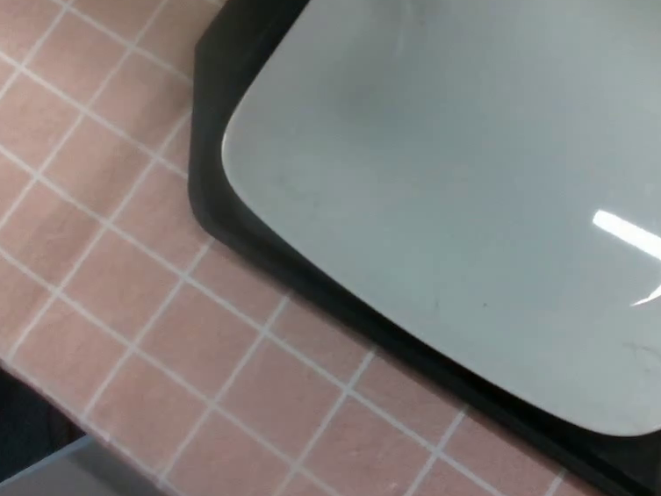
Between the spot at pixel (53, 297) and the spot at pixel (513, 397), the one lying at greater depth is the spot at pixel (53, 297).
Judging by eye, the spot at pixel (589, 464) is 31 centimeters from the camera.
As the crow flies, the spot at pixel (589, 464) to the spot at pixel (169, 121) is 25 centimeters.
The spot at pixel (321, 112) and the spot at pixel (564, 228) sit about 12 centimeters from each other.
In terms of distance to the camera, between the spot at pixel (48, 24) and the spot at pixel (321, 112) the larger belongs to the spot at pixel (48, 24).
